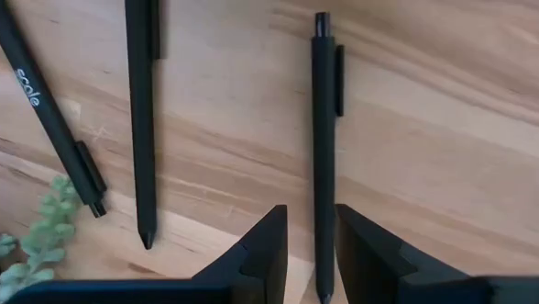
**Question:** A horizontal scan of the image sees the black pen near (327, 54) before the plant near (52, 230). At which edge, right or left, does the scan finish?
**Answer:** Left

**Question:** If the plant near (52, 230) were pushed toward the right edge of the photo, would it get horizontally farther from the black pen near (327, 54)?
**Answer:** No

